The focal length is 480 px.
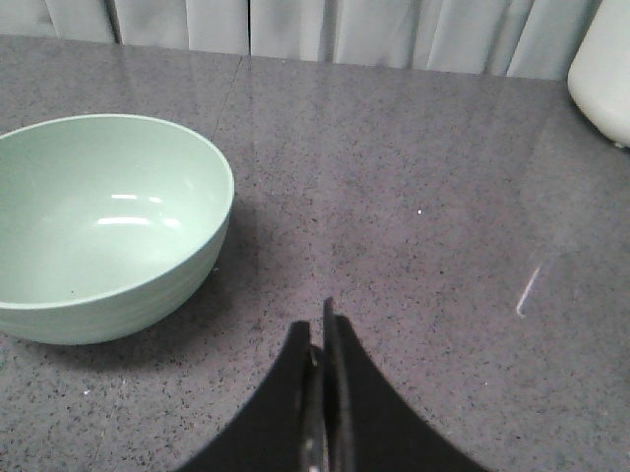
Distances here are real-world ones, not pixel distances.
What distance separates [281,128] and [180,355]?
0.305 meters

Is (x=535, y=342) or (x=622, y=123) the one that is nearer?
(x=535, y=342)

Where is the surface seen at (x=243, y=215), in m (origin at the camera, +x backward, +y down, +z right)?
(-0.449, -0.008, -0.063)

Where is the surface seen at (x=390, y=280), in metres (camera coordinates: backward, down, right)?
(-0.406, 0.047, 0.066)

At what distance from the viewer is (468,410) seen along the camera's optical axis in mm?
327

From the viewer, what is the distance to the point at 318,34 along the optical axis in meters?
0.678

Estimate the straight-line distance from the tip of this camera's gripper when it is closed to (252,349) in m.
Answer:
0.244

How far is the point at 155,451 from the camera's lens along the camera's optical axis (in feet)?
0.966

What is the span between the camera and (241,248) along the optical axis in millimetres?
419

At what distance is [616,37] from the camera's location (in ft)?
1.759

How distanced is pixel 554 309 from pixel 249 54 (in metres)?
0.535

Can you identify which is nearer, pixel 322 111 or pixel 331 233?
pixel 331 233

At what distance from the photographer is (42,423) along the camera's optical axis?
30.2 cm

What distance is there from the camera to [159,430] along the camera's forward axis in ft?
0.997

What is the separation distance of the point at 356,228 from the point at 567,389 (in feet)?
0.678

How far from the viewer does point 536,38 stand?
0.661m

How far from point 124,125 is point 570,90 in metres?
0.556

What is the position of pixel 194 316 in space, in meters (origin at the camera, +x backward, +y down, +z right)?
(-0.365, 0.069, -0.088)

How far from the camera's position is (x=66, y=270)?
37.4cm

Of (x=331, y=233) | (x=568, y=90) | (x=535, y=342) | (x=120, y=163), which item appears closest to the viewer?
(x=535, y=342)

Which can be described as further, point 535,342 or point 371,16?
point 371,16

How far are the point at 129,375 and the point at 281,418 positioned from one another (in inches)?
11.41

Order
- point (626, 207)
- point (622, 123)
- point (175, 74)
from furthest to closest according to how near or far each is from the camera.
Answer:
point (175, 74)
point (622, 123)
point (626, 207)

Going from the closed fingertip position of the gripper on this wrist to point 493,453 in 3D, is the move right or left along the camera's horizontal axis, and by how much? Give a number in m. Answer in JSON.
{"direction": "right", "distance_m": 0.111}

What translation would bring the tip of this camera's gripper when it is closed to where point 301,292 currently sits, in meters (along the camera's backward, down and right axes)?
(-0.273, 0.023, -0.011)

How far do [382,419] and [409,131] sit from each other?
1.760 ft

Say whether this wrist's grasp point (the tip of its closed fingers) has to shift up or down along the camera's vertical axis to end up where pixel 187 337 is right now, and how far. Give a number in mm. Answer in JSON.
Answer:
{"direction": "down", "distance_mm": 50}
